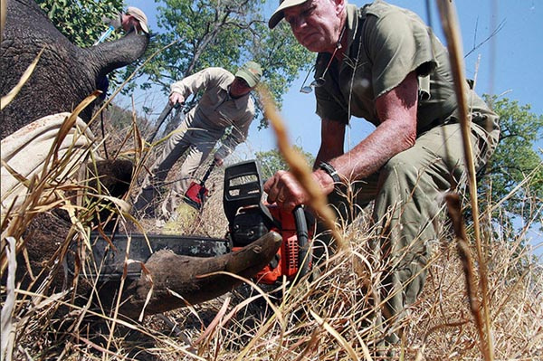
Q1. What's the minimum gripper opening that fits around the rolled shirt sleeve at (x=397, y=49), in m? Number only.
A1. 0.22

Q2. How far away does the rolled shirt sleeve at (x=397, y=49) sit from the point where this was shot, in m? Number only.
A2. 2.31

